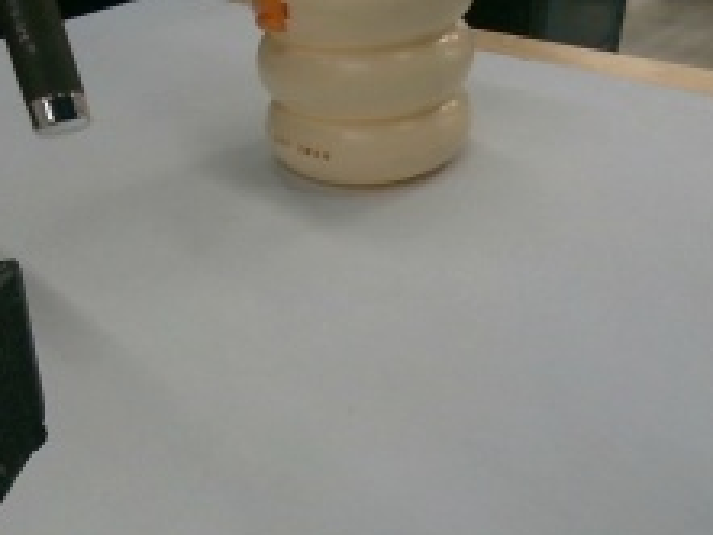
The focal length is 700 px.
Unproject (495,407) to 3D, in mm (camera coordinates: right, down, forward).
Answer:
(42, 43, 214)

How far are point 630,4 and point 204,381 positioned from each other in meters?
3.34

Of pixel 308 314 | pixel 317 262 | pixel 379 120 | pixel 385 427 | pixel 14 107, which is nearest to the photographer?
pixel 385 427

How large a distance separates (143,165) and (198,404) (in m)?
0.19

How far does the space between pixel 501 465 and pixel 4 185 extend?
0.30 metres

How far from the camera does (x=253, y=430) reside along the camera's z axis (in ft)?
0.69

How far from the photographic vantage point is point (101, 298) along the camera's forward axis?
272 mm

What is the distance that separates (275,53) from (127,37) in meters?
0.32

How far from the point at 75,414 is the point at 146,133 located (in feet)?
0.75

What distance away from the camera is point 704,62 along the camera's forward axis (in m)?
2.45

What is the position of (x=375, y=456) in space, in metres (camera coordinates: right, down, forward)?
(0.005, 0.054, 0.200)

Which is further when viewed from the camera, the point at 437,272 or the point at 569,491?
the point at 437,272

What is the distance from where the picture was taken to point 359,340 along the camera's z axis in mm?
243

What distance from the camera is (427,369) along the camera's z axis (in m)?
0.23

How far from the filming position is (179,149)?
38.6 centimetres

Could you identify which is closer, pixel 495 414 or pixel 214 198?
pixel 495 414

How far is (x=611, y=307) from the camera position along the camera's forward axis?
251 mm

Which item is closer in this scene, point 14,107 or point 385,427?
point 385,427

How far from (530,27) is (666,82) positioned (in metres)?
1.24

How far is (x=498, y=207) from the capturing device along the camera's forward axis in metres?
0.31

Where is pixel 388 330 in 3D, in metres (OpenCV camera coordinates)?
(0.011, 0.022, 0.247)

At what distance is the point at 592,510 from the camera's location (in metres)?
0.18

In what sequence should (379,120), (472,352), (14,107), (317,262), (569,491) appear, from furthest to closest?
1. (14,107)
2. (379,120)
3. (317,262)
4. (472,352)
5. (569,491)
